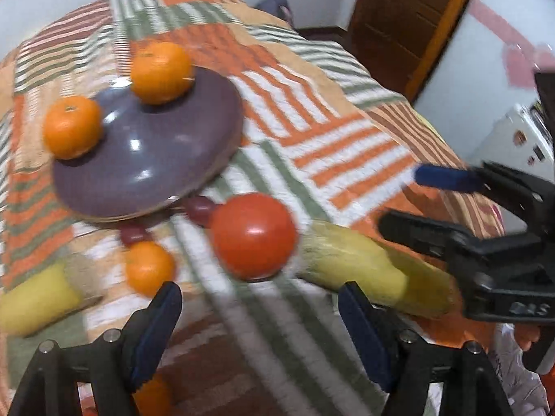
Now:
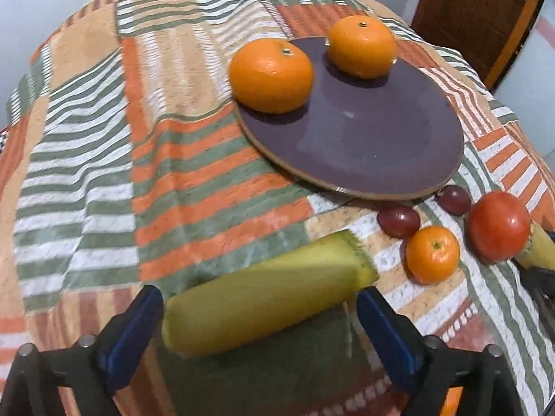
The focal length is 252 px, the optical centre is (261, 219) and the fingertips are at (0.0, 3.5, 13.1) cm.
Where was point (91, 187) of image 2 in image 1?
out of view
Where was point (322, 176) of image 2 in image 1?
[79, 208]
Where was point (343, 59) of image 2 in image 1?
[140, 92]
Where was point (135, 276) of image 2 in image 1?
[0, 283]
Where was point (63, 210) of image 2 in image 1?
out of view
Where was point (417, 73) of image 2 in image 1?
[221, 82]
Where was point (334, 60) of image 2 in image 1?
[138, 95]
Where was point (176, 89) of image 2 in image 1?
[31, 146]
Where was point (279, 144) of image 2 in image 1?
[69, 184]
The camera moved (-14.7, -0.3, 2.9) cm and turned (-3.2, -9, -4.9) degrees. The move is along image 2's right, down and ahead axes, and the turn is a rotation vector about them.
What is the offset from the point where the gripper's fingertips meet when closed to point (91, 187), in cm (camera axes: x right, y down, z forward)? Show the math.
In image 1: out of view, so can't triangulate
Estimated depth: about 15.7 cm
Right of the camera: about -12.8 cm
Down from the camera: about -2.4 cm
Offset = (right, down, depth) - fingertips = (-12.8, -2.4, 15.7) - (0.0, 3.5, 13.1) = (-12.8, -5.9, 2.6) cm
Would the fingertips close on that exact spot? no
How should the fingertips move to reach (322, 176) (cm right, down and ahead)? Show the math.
In image 1: (79, 208)
Lens distortion: too large to triangulate
Estimated depth: about 14.4 cm
Right of the camera = (x - centre x) * depth / focal length = (322 - 261) * 14.4 / 252 = 3.5 cm
Down from the camera = (y - centre y) * depth / focal length = (176 - 219) * 14.4 / 252 = -2.5 cm
Offset = (right, down, depth) - fingertips = (3.5, -2.5, 14.4) - (0.0, 3.5, 13.1) = (3.5, -6.0, 1.3) cm
Would the fingertips close on that exact spot? no
